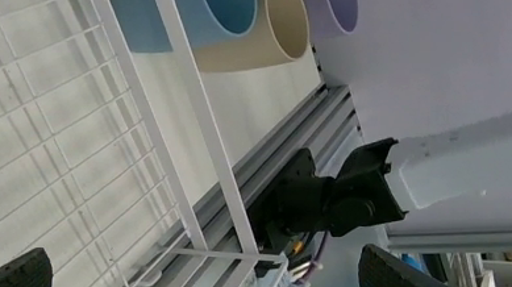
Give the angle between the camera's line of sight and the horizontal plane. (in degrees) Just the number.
31
